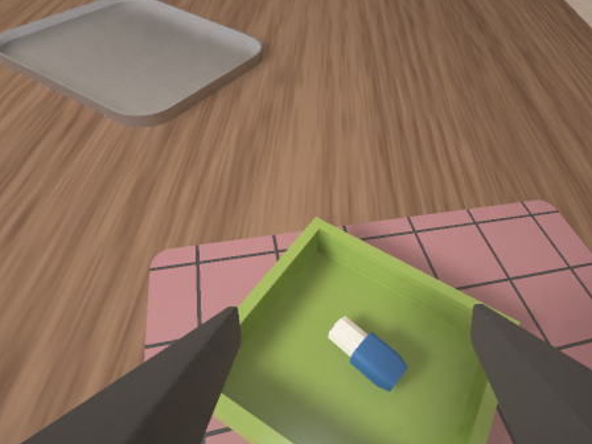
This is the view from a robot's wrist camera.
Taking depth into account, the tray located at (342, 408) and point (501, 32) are 478 mm apart.
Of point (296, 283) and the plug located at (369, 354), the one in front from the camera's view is the plug located at (369, 354).
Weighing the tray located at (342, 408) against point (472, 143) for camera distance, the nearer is the tray located at (342, 408).
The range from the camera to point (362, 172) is 267 mm.
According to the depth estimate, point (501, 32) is 435 mm from the camera.
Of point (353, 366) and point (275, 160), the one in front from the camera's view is point (353, 366).
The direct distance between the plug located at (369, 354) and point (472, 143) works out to 214 mm.
